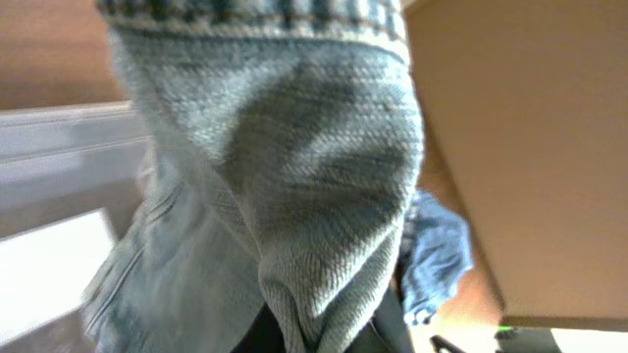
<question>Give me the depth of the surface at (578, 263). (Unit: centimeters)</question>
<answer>approx. 67.3 cm</answer>
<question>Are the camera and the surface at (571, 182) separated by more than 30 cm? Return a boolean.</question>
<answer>true</answer>
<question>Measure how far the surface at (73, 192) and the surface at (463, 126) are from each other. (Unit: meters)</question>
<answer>approx. 0.754 m</answer>
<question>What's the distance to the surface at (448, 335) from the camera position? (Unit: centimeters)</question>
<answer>approx. 58.7 cm</answer>
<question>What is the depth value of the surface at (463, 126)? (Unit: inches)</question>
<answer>approx. 29.8 in</answer>
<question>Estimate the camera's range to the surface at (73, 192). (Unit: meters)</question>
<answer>approx. 0.280 m</answer>
